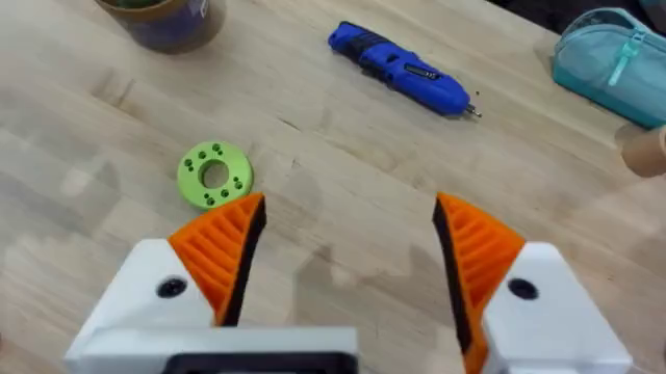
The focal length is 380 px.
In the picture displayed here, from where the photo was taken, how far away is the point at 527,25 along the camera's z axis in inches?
22.66

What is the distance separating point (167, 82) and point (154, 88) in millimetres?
18

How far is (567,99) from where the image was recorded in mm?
552

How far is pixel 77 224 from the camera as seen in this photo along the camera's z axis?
0.470 metres

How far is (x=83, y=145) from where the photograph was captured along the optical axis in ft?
1.617

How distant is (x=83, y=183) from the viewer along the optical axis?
0.482 m

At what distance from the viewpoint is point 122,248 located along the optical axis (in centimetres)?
46.8

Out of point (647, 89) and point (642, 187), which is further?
point (642, 187)

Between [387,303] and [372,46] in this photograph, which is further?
[372,46]

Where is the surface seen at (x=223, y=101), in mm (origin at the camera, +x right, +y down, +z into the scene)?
(-156, -110, 519)

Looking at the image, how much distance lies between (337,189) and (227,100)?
19.5cm

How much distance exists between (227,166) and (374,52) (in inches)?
9.69

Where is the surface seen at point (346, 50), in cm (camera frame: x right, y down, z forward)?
(1.2, -18.1, 52.4)

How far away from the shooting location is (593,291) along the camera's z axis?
0.487 m

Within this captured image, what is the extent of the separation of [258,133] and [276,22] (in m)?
0.171

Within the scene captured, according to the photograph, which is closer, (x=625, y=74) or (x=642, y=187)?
(x=625, y=74)

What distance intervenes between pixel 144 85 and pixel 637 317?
712mm

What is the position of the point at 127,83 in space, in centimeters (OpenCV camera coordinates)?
(-28.5, -13.3, 51.6)

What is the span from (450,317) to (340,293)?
13.9cm

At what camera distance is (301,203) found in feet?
1.620

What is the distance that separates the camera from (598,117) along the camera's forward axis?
0.548m
